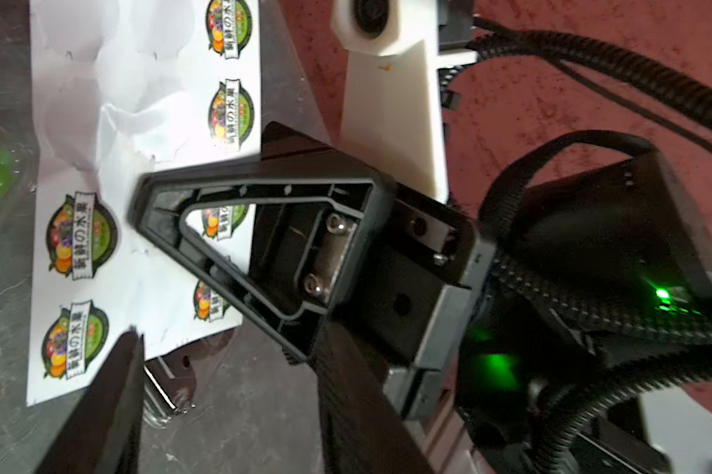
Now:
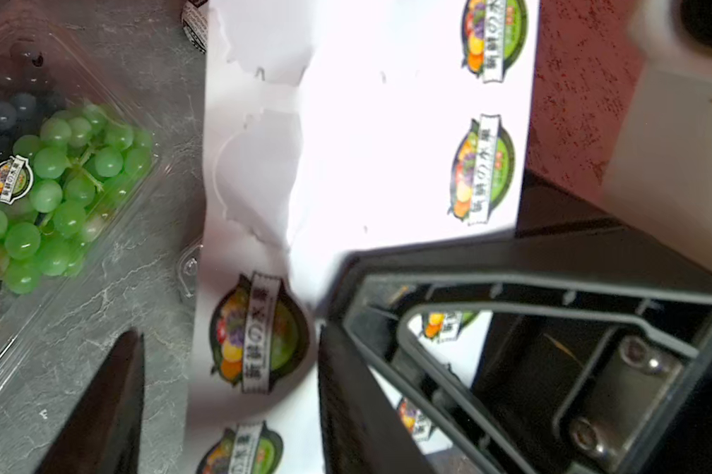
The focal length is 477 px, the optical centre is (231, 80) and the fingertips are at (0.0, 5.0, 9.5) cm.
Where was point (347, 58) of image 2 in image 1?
[128, 44]
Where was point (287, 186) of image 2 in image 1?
[94, 128]
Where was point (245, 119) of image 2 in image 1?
[60, 85]
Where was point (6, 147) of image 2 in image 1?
out of view
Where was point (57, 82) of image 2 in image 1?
out of view
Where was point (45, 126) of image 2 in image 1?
out of view
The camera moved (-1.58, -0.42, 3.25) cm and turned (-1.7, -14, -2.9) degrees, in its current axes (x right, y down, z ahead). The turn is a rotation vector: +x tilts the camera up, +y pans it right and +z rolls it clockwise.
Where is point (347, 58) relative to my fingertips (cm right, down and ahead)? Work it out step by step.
Same point in image 1: (128, 44)
Lens distortion: small
Without the rotation = (128, 44) rotated by (1.7, 14, 2.9) degrees = (248, 28)
Shift in x = 248 - 347 = -99 px
Pixels from centre = 248 - 231 = 17 px
Depth = (focal length · move right - pixels from centre · move ahead) / shift = (477 · (-1.58) - 17 · 3.25) / (-99) = (-753.66 - 55.25) / (-99) = -808.91 / (-99) = 8.2 cm
Right of the camera = (x - centre x) · depth / focal length = (347 - 231) · 8.2 / 477 = 2.0 cm
Down from the camera = (y - centre y) · depth / focal length = (58 - 80) · 8.2 / 477 = -0.4 cm
Offset = (right, down, depth) - fingertips = (2.0, -0.4, 8.2) - (0.0, 5.0, 9.5) = (2.0, -5.4, -1.3) cm
Between the fingers? no
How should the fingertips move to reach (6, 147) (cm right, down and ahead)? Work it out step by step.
Same point in image 1: out of view, so can't triangulate
Depth ≈ 29.2 cm
Right of the camera ≈ -13.8 cm
Down from the camera ≈ 3.8 cm
Offset = (right, down, depth) - fingertips = (-13.8, 3.8, 29.2) - (0.0, 5.0, 9.5) = (-13.8, -1.2, 19.7) cm
Between the fingers? no
